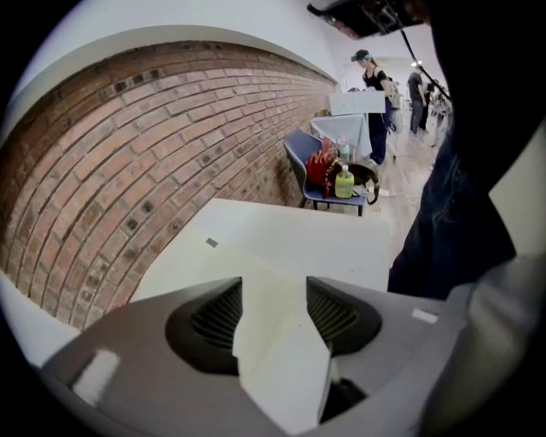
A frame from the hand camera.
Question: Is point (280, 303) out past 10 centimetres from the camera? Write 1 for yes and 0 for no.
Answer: 1

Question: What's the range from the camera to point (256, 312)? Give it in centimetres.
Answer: Its depth is about 18.4 centimetres.

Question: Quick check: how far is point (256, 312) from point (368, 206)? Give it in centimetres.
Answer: About 133.8 centimetres apart.

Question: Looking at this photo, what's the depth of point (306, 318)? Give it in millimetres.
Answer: Somewhere near 160 millimetres.

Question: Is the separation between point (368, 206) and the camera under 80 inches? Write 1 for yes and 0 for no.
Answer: 1

